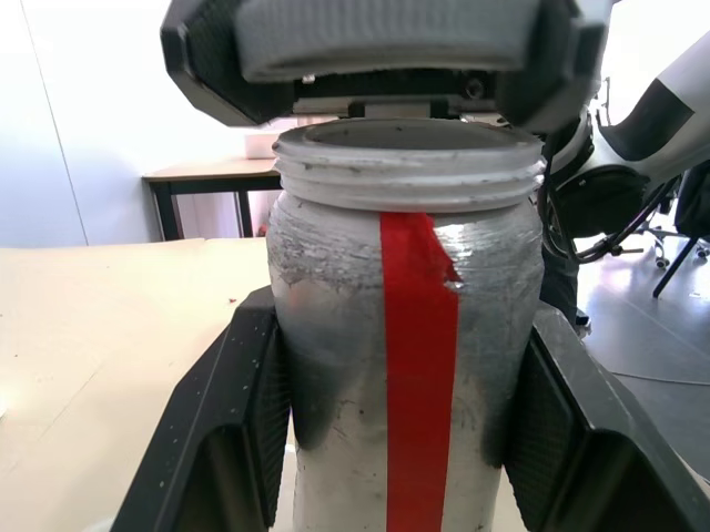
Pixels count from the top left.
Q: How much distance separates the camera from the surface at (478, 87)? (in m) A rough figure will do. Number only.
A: 0.08
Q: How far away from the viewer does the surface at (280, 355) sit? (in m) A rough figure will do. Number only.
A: 0.08
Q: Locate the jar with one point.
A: (404, 354)
